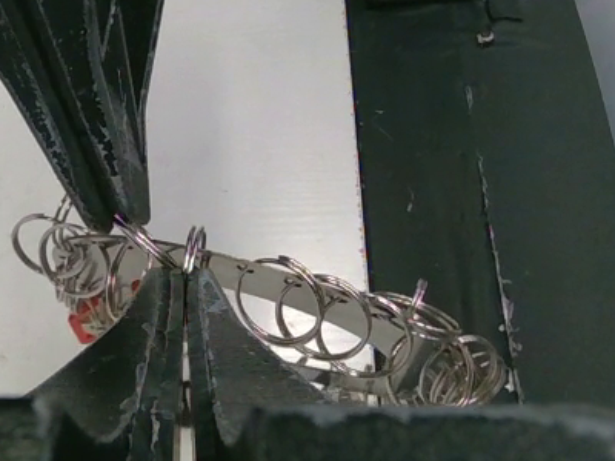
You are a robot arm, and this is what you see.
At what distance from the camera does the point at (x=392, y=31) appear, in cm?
Depth: 40.6 centimetres.
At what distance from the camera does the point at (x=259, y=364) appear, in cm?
Depth: 9.1 centimetres.
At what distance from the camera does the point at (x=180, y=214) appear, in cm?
Depth: 35.9 centimetres.
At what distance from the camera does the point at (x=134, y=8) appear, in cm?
Depth: 15.7 centimetres.
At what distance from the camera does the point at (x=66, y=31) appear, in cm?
Depth: 12.1 centimetres.
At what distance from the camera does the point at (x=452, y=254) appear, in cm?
Depth: 35.2 centimetres.
